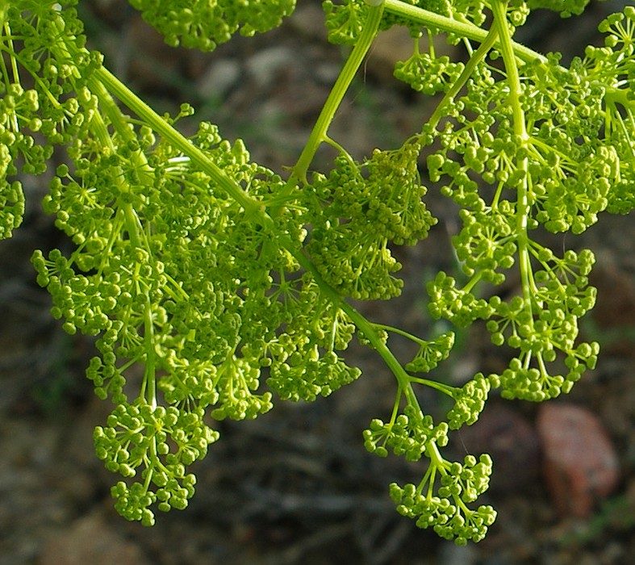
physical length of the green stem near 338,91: 1.7 inches
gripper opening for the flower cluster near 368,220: 1.1 inches
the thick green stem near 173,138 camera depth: 13.1 inches
